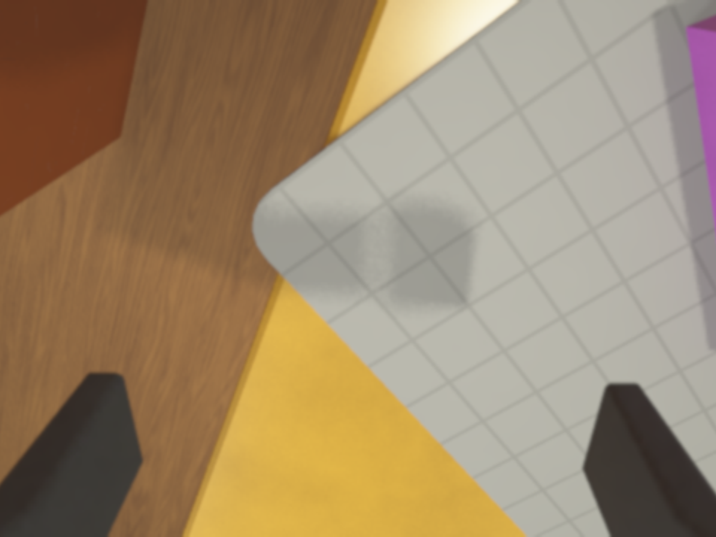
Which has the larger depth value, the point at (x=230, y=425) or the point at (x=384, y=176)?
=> The point at (x=230, y=425).
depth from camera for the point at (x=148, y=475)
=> 43.7 inches.
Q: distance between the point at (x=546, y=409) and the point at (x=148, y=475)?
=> 43.1 inches.
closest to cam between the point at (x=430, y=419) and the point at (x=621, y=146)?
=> The point at (x=621, y=146).
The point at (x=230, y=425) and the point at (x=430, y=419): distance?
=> 2.6 inches.
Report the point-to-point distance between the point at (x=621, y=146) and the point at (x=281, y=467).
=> 5.7 inches.
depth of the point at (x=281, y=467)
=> 7.7 inches.
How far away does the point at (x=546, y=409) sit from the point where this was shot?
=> 7.1 inches.
